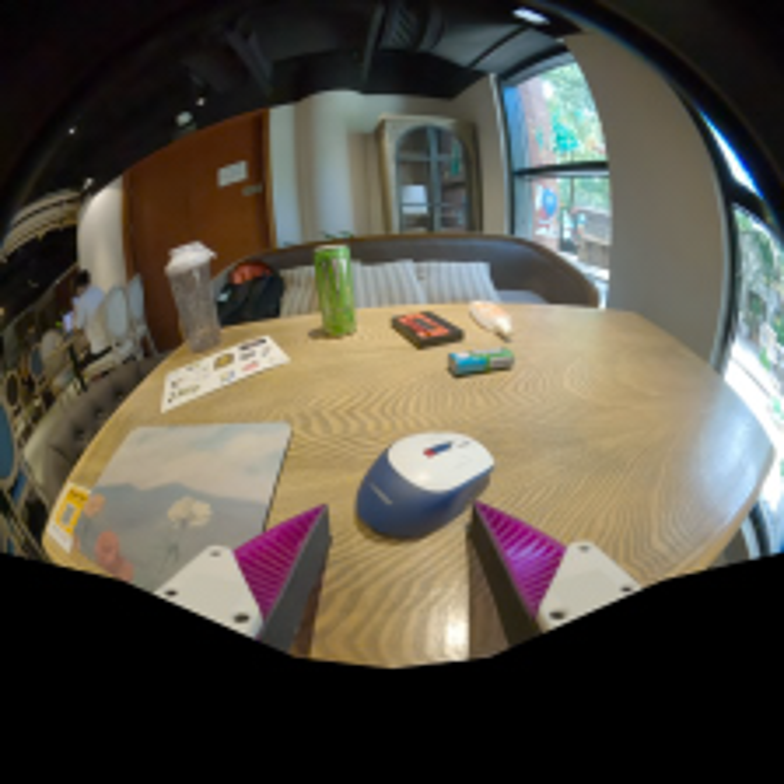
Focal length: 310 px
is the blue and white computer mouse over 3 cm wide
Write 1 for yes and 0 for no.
1
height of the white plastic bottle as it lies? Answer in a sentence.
It's 2.3 cm tall.
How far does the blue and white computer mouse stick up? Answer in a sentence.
It's 3.7 cm tall.
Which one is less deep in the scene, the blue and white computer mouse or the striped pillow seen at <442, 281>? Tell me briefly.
The blue and white computer mouse, I think.
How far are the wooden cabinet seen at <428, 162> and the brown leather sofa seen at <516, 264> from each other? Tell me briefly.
Just about 150.4 cm.
